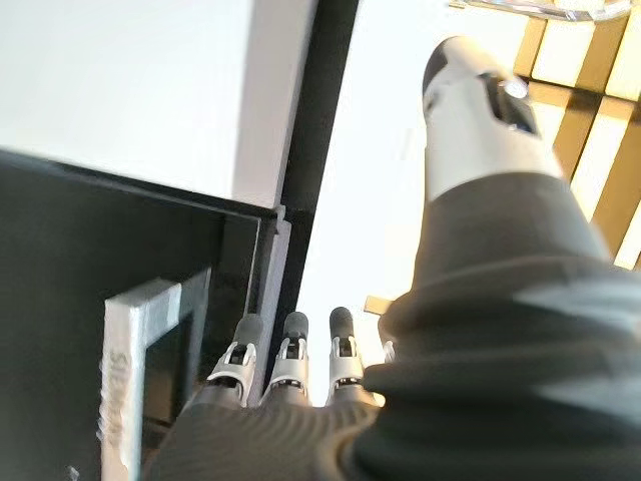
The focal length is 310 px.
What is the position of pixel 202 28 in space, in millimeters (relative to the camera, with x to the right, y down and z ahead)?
(-59, -114, 162)

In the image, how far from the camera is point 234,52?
16.2 centimetres

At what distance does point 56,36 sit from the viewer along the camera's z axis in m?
0.170

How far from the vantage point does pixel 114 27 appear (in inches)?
6.56

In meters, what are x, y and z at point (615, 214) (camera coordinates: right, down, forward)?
(0.662, -0.065, 0.673)

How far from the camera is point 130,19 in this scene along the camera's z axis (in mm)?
165

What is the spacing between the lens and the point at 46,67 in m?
0.174

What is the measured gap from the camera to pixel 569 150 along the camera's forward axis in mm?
671

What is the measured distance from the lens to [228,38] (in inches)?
6.33

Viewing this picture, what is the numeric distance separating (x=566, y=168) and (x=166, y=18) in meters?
0.822

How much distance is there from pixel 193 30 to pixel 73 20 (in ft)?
0.232

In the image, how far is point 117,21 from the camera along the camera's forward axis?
0.166 meters

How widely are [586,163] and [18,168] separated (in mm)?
924

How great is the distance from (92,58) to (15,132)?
7.1 centimetres

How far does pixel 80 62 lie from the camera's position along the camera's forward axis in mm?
172

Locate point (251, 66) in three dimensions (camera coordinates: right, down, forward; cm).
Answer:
(-3.3, -9.4, 16.2)
